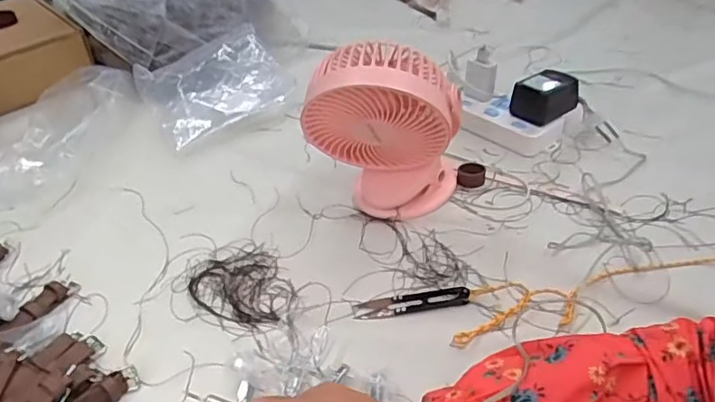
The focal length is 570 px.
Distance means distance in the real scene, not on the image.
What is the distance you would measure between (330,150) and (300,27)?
17.32 inches

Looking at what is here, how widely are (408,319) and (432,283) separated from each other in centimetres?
4.9

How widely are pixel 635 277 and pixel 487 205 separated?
160mm

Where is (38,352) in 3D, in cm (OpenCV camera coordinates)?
(-26.7, 12.7, 47.8)

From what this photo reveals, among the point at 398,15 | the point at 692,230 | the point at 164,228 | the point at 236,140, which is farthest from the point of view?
the point at 398,15

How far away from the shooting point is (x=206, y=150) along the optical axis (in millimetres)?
700

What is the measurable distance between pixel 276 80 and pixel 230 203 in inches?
8.46

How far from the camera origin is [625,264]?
0.505m

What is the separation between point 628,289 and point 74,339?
0.483m

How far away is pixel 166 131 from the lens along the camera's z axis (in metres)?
0.716

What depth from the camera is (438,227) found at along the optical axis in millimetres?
568

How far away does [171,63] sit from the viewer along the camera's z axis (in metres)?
0.773

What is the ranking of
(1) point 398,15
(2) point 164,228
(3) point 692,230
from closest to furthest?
(3) point 692,230
(2) point 164,228
(1) point 398,15

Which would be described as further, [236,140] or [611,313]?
[236,140]

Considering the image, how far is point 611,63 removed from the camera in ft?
2.630

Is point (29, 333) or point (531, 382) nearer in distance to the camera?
point (531, 382)

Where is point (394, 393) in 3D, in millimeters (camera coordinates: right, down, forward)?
(28, 149, 442)

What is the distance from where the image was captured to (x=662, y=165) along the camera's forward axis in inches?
24.94

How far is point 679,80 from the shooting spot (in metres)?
0.766

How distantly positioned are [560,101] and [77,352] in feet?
1.837

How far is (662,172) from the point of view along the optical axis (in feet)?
2.054

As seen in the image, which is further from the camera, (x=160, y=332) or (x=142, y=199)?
(x=142, y=199)

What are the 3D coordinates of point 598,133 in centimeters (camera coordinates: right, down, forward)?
(28.7, -8.1, 68.2)
